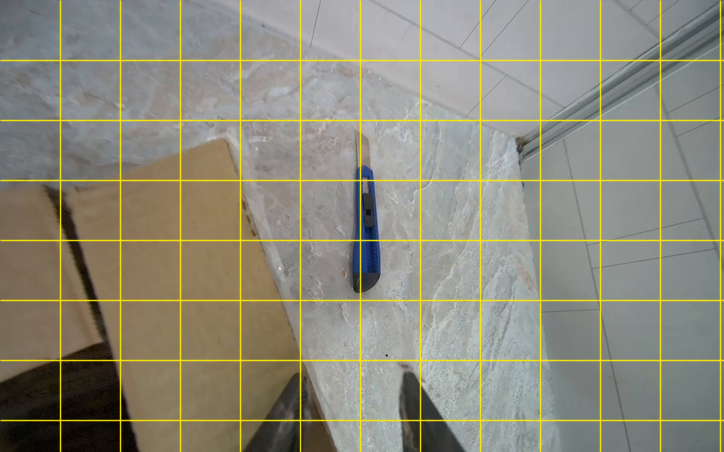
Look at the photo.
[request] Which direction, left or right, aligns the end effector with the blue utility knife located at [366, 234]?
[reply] Right
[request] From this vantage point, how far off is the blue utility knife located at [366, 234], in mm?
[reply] About 319 mm
